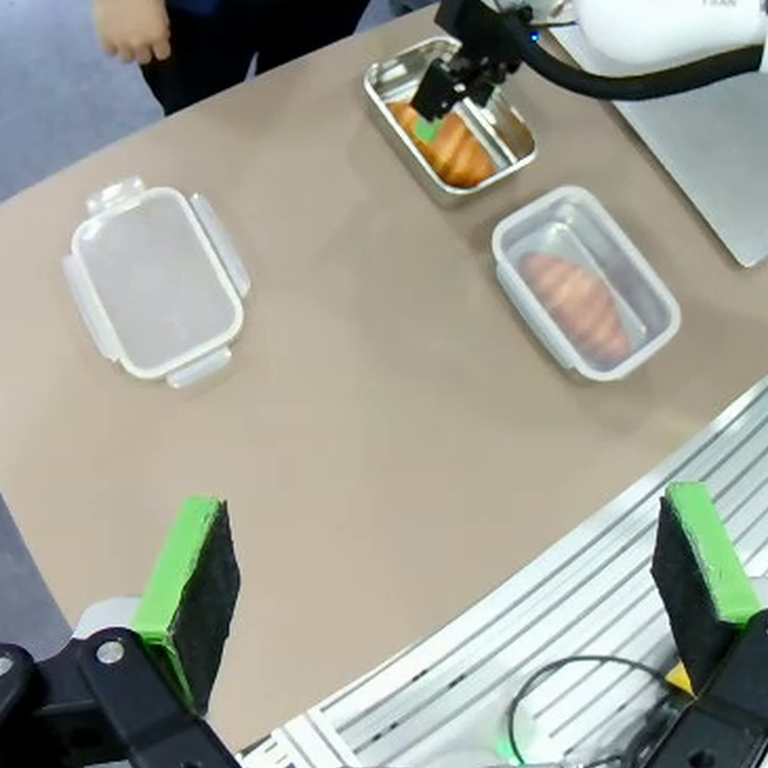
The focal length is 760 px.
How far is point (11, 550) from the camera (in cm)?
137.0
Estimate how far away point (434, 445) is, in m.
0.716
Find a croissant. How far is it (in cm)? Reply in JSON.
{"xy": [579, 299], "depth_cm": 76.8}
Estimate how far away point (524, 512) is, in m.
0.707
